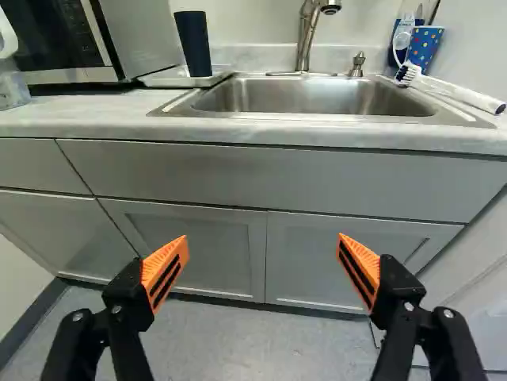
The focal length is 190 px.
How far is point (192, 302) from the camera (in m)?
0.90
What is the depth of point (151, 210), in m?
0.50
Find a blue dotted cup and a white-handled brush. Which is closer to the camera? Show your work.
Blue dotted cup: pixel (425, 40), depth: about 57.3 cm
White-handled brush: pixel (409, 75), depth: about 50.3 cm
Depths: 50.3 < 57.3
Closer to the camera: white-handled brush
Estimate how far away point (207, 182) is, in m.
0.41
